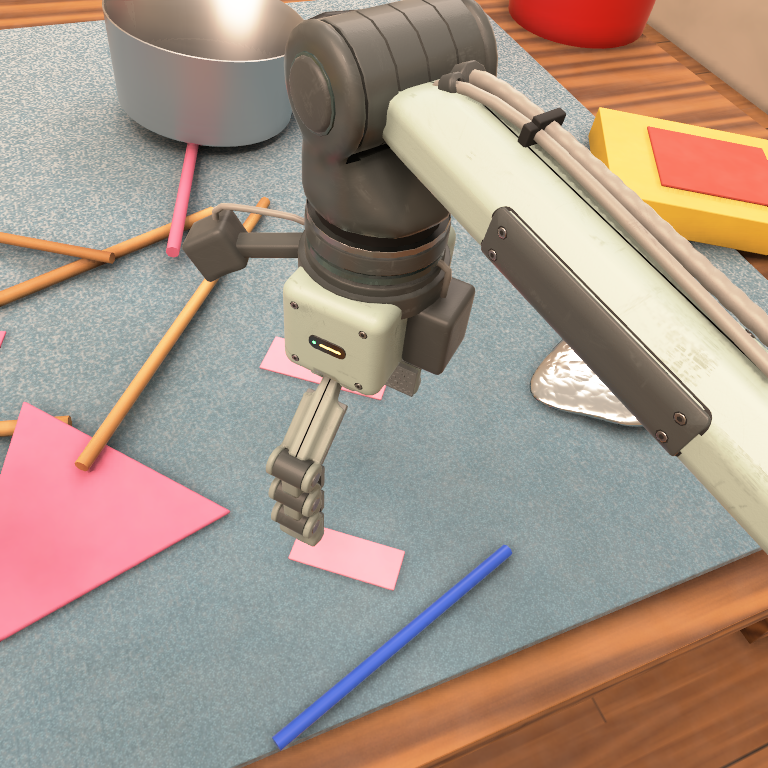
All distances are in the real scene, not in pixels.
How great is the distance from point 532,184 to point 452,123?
35 mm

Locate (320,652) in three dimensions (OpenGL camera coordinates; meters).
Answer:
(-0.053, -0.225, -0.595)

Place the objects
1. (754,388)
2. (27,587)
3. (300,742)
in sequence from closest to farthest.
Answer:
1. (754,388)
2. (300,742)
3. (27,587)

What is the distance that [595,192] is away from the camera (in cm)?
20.8

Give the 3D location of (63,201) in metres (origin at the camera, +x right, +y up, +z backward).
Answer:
(-0.424, 0.242, -0.941)

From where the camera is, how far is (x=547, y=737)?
1.255 metres

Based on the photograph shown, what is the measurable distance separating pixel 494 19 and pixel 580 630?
1.241 m

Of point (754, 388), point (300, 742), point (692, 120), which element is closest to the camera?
point (754, 388)

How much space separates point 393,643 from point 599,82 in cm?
110.9

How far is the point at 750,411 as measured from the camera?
0.182 m

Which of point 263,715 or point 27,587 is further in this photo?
point 27,587

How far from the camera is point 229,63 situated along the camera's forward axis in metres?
0.917

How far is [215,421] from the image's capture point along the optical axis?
0.735 meters

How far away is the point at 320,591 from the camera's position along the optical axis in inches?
24.73

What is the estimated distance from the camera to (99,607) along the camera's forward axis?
1.982 ft

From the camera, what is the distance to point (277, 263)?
2.940 feet

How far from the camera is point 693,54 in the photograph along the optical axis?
2996 millimetres

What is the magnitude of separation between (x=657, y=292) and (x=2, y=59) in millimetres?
1289

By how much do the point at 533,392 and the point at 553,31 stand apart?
36.25 inches

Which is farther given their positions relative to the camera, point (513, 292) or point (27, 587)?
point (513, 292)

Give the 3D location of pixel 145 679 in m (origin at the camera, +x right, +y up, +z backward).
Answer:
(-0.191, -0.237, -0.570)

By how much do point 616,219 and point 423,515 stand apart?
0.511 metres

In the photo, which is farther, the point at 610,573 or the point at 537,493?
the point at 537,493
